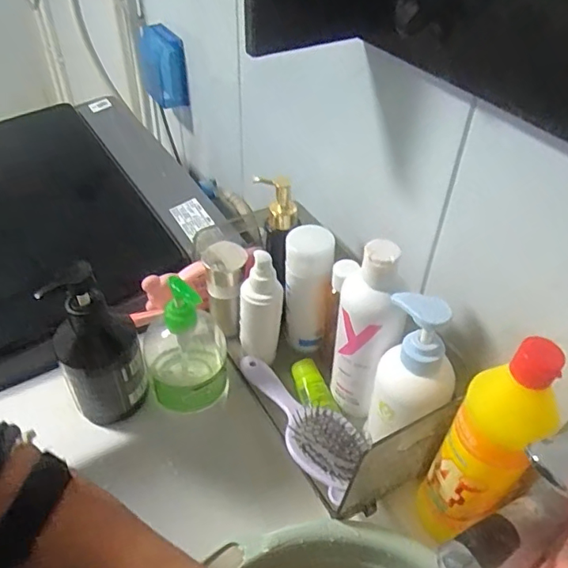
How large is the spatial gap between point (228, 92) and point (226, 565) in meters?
0.668

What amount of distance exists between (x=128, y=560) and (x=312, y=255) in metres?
0.303

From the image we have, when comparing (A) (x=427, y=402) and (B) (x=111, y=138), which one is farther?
(B) (x=111, y=138)

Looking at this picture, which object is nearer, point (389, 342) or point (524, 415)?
point (524, 415)

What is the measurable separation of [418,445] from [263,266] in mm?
214

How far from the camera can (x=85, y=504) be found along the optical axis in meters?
0.349

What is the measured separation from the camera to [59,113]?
93.7cm

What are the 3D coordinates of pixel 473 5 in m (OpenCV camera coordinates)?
(0.140, -0.206, 0.395)

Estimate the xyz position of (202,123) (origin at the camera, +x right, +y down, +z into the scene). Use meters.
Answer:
(-0.139, -0.274, 0.911)

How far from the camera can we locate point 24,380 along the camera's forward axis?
0.580m

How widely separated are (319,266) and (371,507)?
22.8 cm

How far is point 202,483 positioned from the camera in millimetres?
573

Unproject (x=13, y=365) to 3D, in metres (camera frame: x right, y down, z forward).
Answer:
(-0.287, 0.087, 0.568)

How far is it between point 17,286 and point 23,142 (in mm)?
402

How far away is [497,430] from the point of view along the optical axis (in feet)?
1.190

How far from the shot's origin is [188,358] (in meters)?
0.597

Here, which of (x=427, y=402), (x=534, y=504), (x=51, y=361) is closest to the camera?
(x=534, y=504)

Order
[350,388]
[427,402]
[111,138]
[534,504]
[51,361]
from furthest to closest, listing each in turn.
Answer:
[111,138] → [51,361] → [350,388] → [427,402] → [534,504]

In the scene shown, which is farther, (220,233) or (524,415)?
(220,233)

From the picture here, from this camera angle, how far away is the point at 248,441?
1.903ft

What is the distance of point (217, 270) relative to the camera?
0.550 m

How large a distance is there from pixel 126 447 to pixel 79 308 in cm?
17.4

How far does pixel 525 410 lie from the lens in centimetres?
35.3
